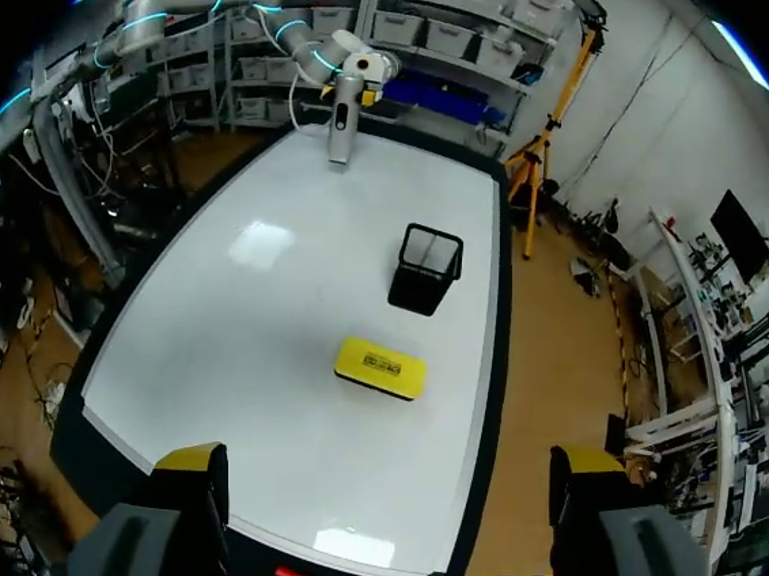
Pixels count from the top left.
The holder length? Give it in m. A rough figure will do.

0.12 m.

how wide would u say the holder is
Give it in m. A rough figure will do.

0.07 m.

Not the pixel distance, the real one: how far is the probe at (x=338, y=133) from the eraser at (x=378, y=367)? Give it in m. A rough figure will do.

0.43 m.

